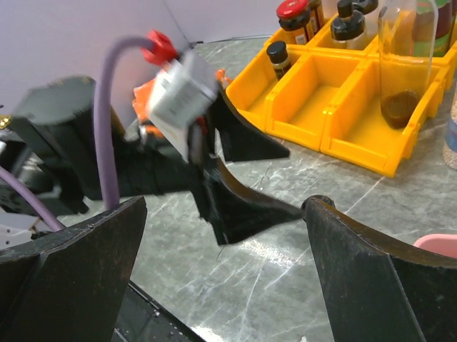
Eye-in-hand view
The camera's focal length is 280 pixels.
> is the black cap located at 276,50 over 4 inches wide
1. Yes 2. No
2
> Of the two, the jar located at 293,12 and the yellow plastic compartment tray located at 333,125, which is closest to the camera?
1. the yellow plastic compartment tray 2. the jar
1
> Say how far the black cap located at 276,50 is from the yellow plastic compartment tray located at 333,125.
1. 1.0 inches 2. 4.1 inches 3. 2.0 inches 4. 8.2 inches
4
